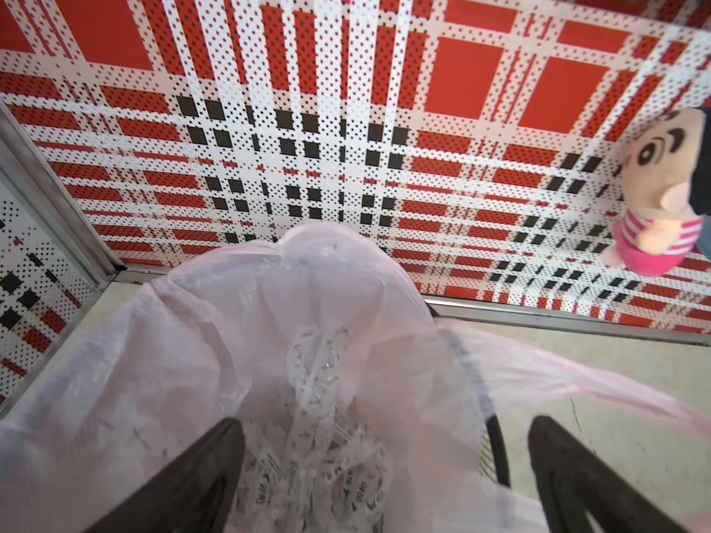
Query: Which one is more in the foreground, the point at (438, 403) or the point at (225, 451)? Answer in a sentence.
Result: The nearer to the camera, of the point at (438, 403) and the point at (225, 451), is the point at (225, 451).
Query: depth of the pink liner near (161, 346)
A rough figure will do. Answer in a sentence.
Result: The depth of the pink liner near (161, 346) is 19 cm.
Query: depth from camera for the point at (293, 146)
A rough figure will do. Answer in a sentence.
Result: From where the picture was taken, the point at (293, 146) is about 39 cm away.
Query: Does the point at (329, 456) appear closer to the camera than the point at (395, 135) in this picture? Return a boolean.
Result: true
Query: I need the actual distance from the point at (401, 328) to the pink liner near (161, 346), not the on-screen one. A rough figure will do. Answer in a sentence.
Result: The point at (401, 328) and the pink liner near (161, 346) sit about 15 cm from each other.
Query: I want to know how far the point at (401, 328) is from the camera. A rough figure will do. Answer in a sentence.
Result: From the viewpoint of this photo, the point at (401, 328) is 20 cm away.
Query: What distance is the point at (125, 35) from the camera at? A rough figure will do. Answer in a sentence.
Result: The point at (125, 35) is at a depth of 32 cm.
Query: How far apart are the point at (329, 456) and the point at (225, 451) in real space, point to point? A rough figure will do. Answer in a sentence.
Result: From the point at (329, 456) to the point at (225, 451) it is 23 cm.
